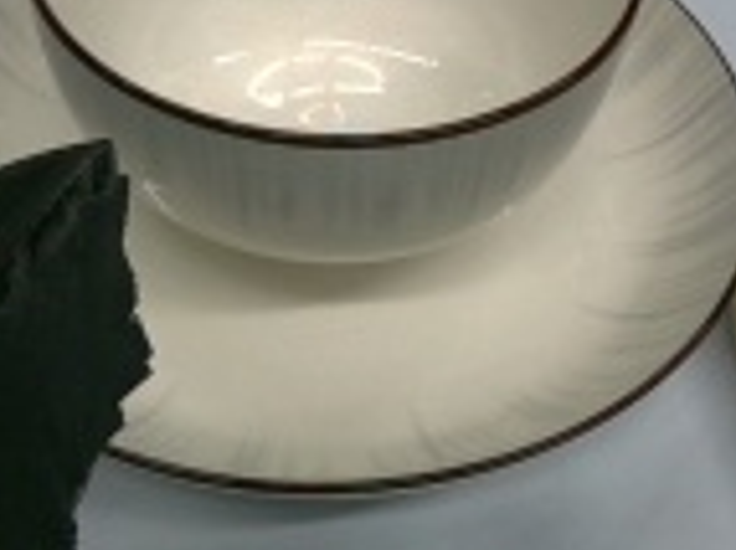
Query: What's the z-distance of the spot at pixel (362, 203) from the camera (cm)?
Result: 18.1 cm
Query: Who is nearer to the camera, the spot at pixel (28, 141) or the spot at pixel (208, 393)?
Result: the spot at pixel (208, 393)
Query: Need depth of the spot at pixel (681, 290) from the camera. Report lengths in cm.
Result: 22.0 cm
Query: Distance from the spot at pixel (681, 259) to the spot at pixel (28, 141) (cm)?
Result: 14.5 cm
